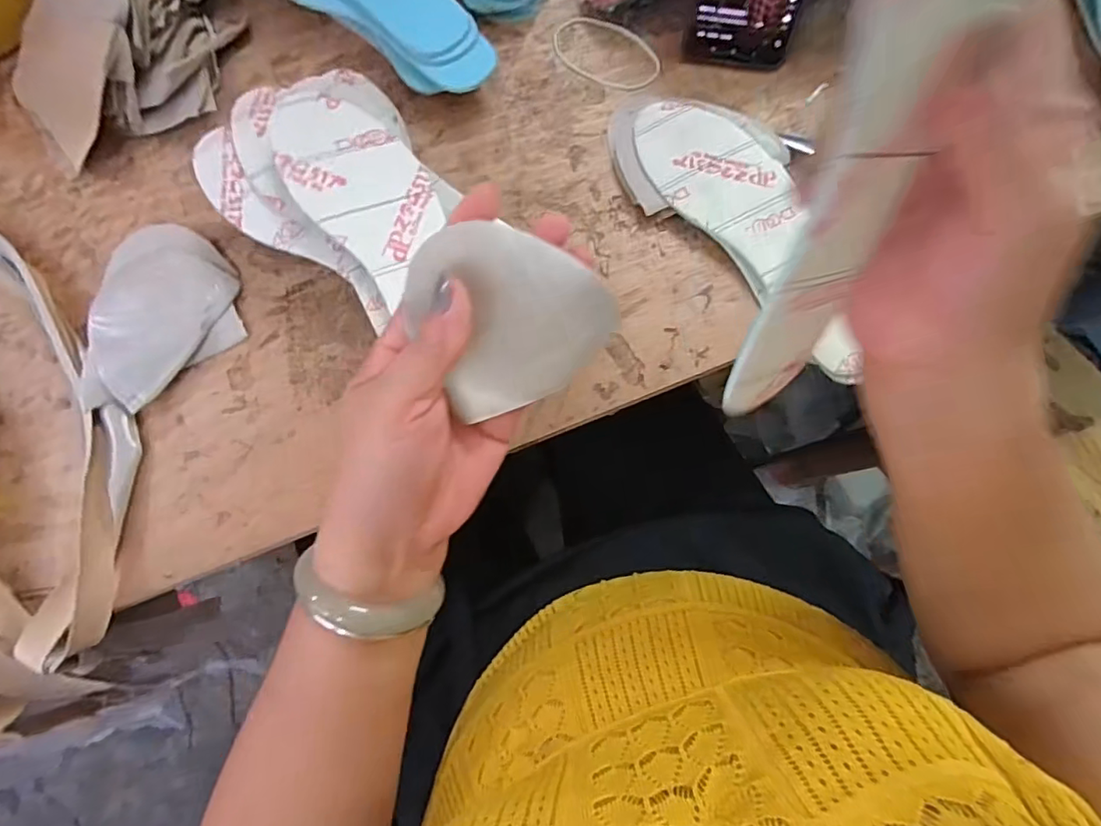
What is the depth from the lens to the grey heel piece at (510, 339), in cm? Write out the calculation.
Opposite edges: (447, 225), (546, 398)
Real span across the view ≈ 8.6 cm
Apparent span = √((546 − 447)² + (398 − 225)²) = 199 px
Focal length ≈ 550 px
Distance from the camera = focal length × real span / apparent span = 550 × 8.6 / 199 = 23.8 cm
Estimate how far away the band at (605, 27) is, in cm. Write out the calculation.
Opposite edges: (554, 31), (659, 76)
Real span across the view ≈ 8.8 cm
Apparent span = √((659 − 554)² + (76 − 31)²) = 114 px
Distance from the camera = focal length × real span / apparent span = 550 × 8.8 / 114 = 42.5 cm
